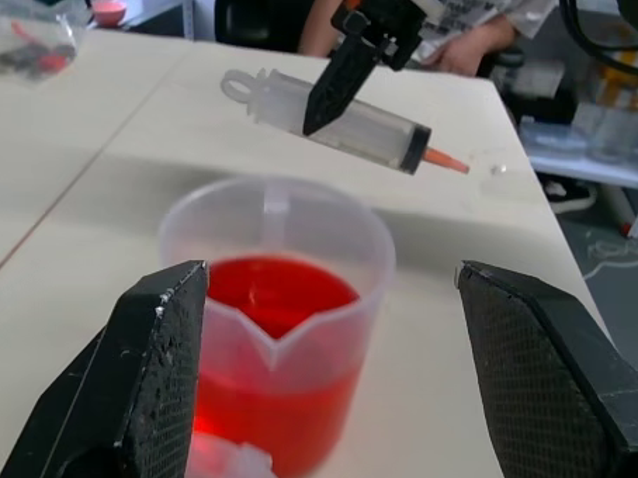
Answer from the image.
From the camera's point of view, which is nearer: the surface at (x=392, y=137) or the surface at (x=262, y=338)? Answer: the surface at (x=262, y=338)
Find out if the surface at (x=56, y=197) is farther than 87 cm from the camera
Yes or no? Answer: no
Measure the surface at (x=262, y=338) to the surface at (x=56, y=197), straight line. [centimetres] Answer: 26.6 cm
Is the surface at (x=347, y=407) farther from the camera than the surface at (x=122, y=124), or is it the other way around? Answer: the surface at (x=122, y=124)
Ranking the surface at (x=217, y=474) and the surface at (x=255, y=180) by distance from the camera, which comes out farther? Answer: the surface at (x=255, y=180)
